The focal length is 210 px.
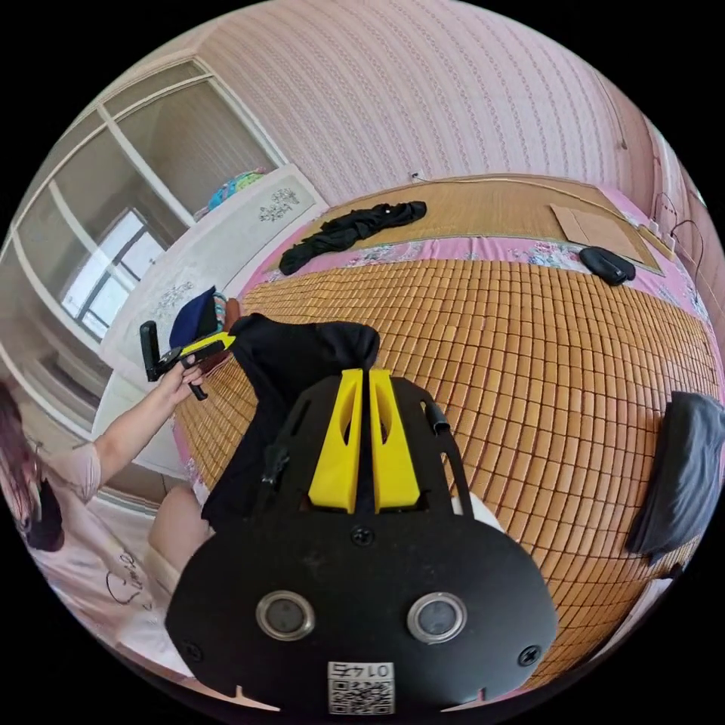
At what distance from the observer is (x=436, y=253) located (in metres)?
0.539

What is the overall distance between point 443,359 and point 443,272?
266 millimetres

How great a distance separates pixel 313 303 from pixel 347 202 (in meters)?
1.224

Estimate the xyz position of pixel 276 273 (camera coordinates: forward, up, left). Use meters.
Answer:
(1.030, 0.525, 0.483)

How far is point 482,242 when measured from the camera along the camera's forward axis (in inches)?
19.01

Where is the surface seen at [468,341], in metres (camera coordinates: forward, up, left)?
(0.361, 0.052, -0.193)

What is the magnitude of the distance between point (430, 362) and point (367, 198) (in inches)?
54.33

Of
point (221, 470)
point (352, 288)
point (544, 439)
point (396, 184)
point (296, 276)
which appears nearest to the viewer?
point (544, 439)

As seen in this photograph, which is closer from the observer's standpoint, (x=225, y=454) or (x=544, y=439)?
(x=544, y=439)

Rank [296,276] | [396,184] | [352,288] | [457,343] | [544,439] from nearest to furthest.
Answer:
[544,439], [457,343], [352,288], [296,276], [396,184]

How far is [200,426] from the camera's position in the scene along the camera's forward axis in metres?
0.612

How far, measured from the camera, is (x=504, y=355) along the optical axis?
1.042 ft

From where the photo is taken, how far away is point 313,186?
1304 millimetres

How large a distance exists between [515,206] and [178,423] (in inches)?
65.73

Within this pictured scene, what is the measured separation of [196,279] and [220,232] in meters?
0.330

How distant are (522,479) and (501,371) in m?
0.174

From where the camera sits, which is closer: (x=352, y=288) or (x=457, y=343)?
(x=457, y=343)

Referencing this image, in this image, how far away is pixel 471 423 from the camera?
29.1 centimetres

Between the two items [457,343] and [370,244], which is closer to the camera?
[457,343]

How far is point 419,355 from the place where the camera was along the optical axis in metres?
0.394

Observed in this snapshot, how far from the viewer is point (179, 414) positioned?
764 millimetres

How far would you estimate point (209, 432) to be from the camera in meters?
0.566

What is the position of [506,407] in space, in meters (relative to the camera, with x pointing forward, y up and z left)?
(0.277, -0.057, -0.217)
